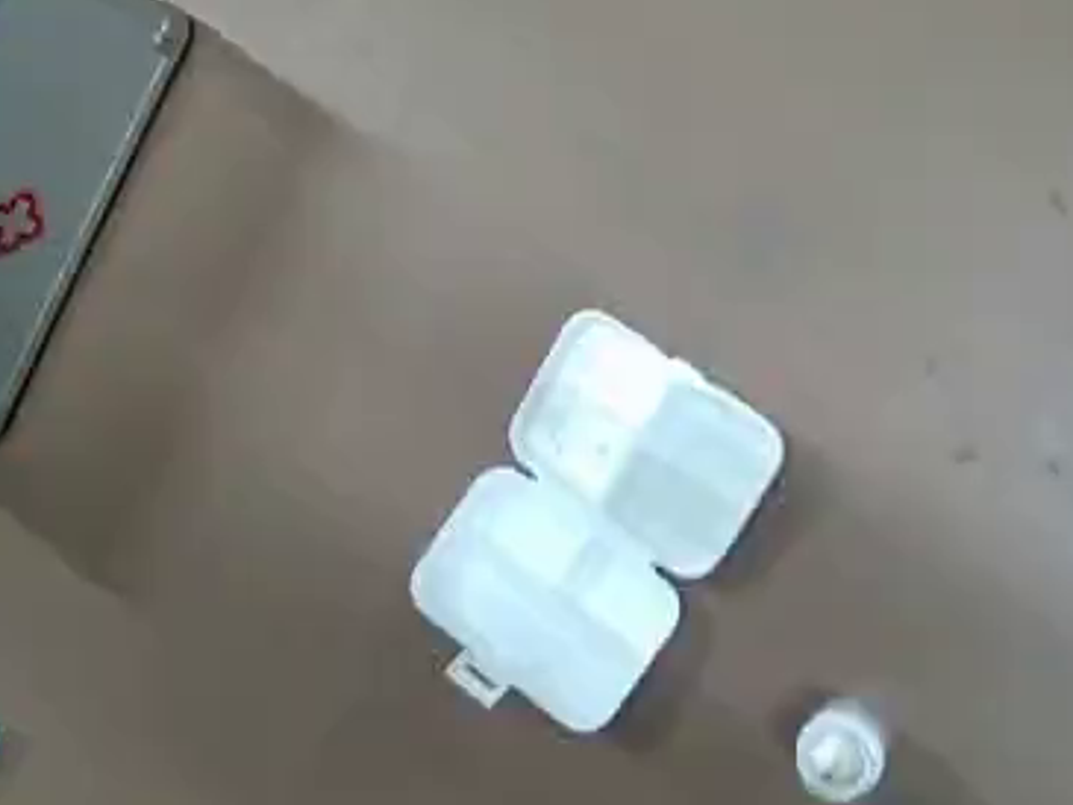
**what length is the open box at (601,527)
No need to be exact.**
Estimated 16 centimeters.

**Please work out how wide the bottle at (839,747) is. No need to be exact.**
Somewhere near 3 centimeters.

**Determine the physical width of the open box at (601,527). No need to be exact.**
Looks like 10 centimeters.

**How far back from the lens is the open box at (601,527)? No need to be exact.**
I'd estimate 49 centimeters.

